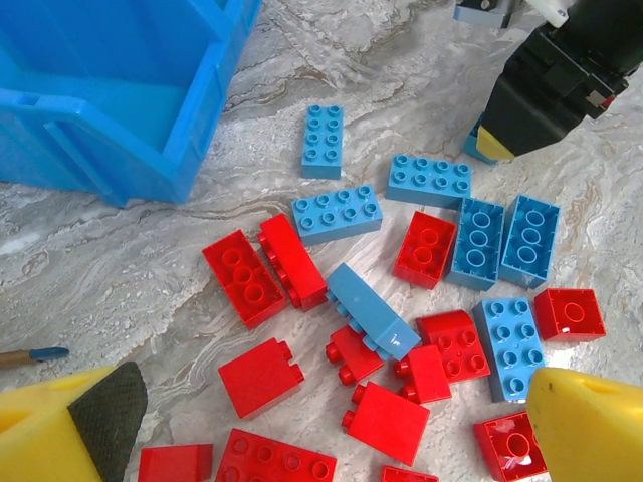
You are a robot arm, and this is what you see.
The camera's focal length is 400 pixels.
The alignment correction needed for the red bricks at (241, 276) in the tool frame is 6 cm to the left and 7 cm down.
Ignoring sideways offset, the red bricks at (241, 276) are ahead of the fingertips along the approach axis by 17 cm.
